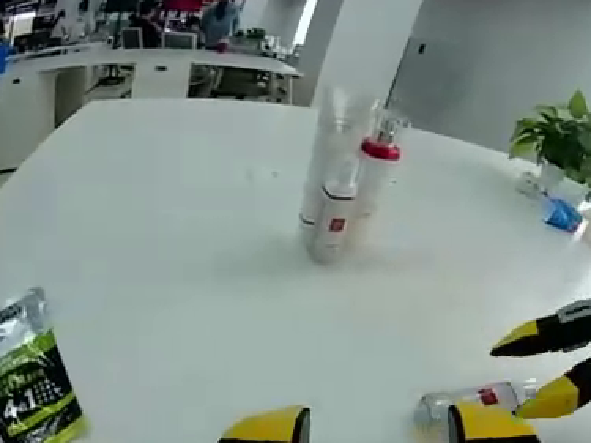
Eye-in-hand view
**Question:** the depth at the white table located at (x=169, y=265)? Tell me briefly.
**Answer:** Estimated at 31cm.

